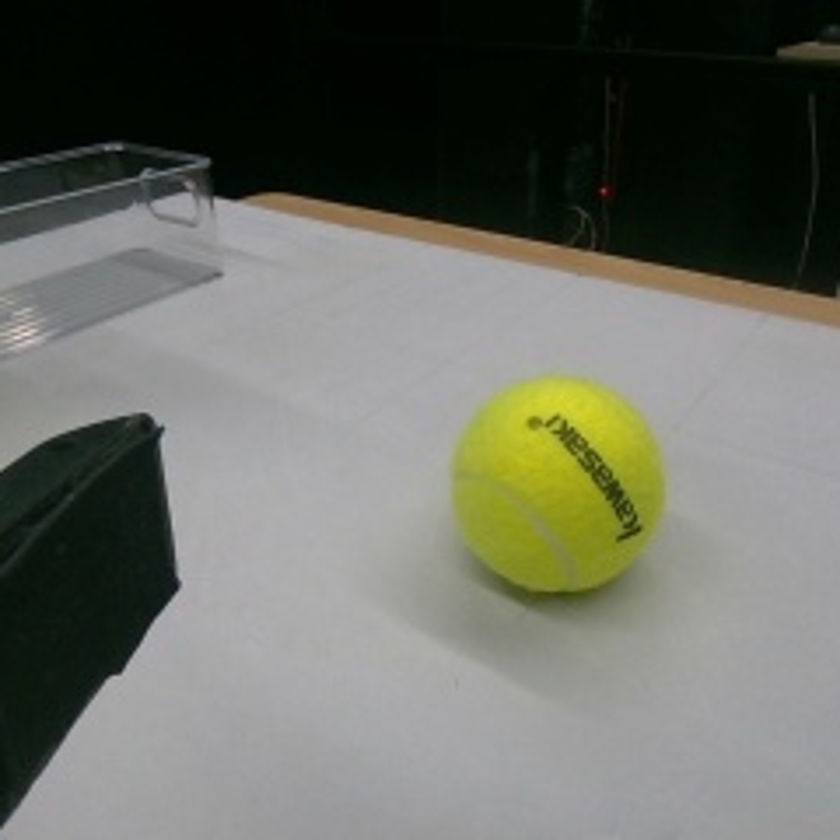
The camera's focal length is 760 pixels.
[INFO] the free ball near (554, 484) real width: 0.061 m
[INFO] the free ball near (554, 484) distance from viewpoint: 0.207 m
